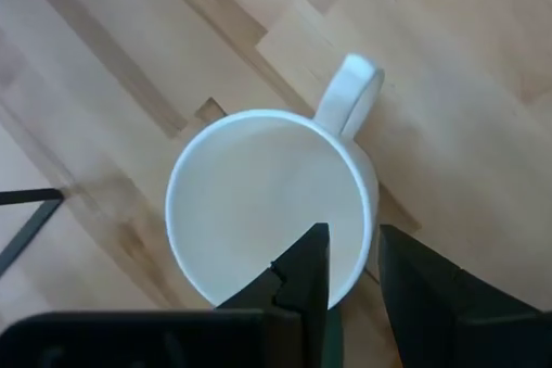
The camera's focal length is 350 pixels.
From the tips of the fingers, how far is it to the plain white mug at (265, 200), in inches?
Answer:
Approximately 3.2 in.
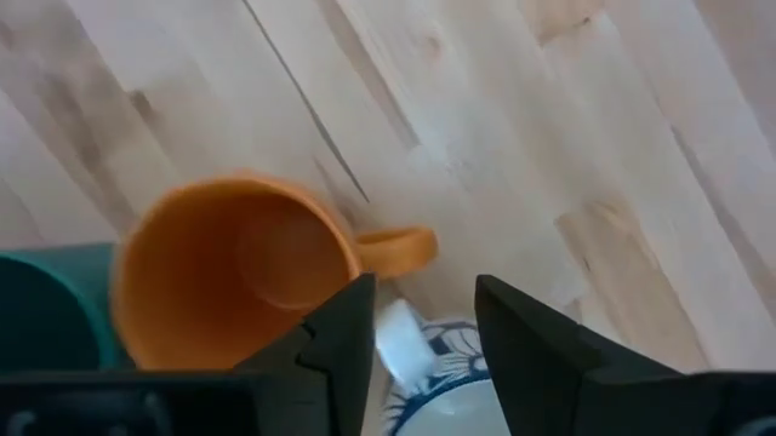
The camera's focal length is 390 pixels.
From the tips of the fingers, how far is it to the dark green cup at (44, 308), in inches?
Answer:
Approximately 7.4 in.
